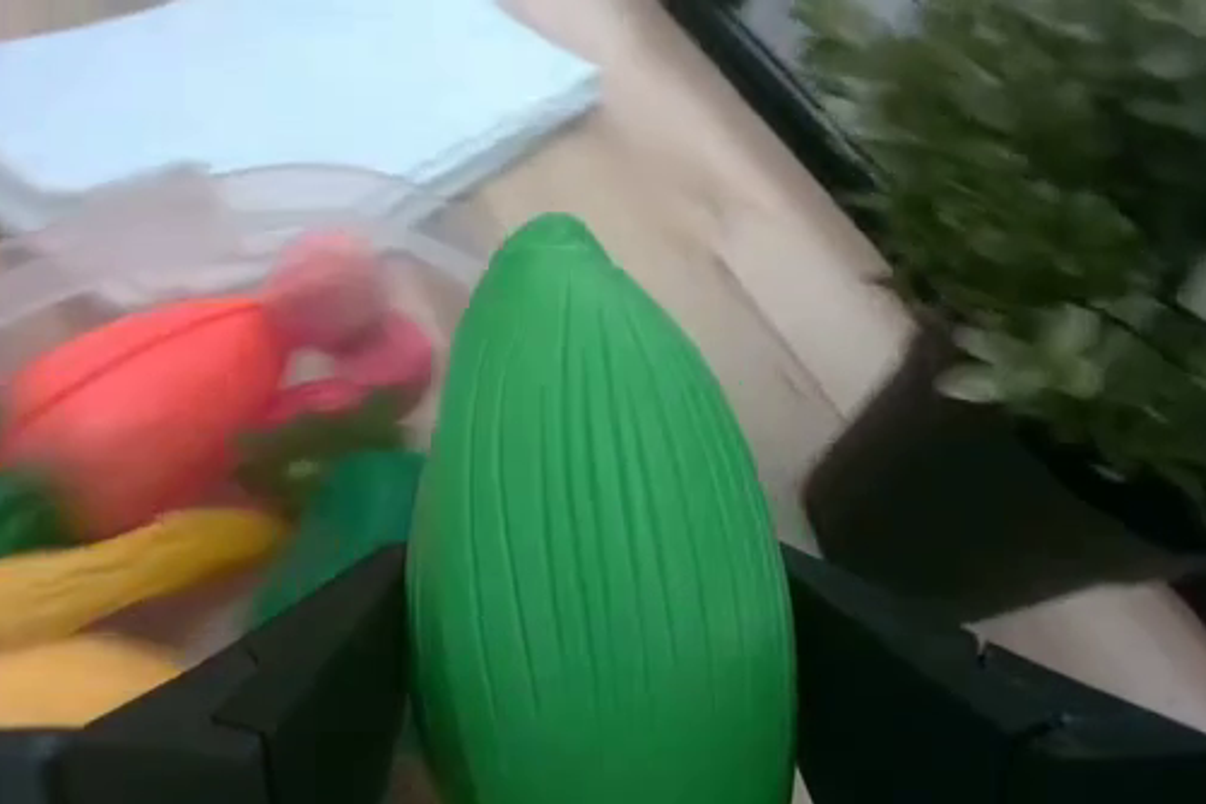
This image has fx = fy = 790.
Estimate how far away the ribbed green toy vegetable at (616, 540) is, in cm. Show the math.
True size ≈ 3.9 cm
Edge pixels: (412, 540), (776, 540)
Apparent size = 776 - 412 = 364 px
Depth = focal length × true size / apparent size = 790 × 3.9 / 364 = 8.5 cm
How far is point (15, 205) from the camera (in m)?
0.20
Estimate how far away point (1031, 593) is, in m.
0.20
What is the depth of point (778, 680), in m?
0.08
